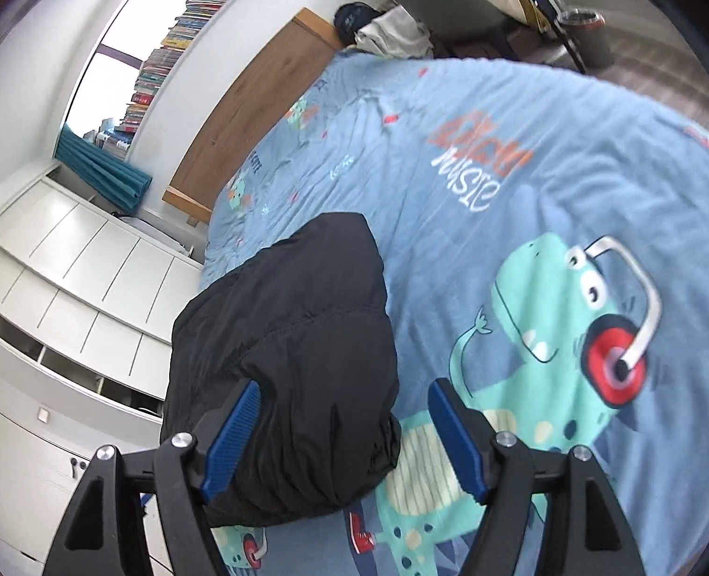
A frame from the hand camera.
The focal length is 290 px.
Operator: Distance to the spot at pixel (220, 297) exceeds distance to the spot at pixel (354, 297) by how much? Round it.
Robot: ~10 cm
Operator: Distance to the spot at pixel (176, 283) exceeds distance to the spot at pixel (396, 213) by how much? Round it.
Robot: ~122 cm
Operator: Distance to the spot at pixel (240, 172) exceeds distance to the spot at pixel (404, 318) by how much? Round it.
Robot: ~119 cm
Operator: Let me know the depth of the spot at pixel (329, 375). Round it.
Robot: ~19 cm
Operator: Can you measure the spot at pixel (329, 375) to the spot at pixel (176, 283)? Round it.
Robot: ~182 cm
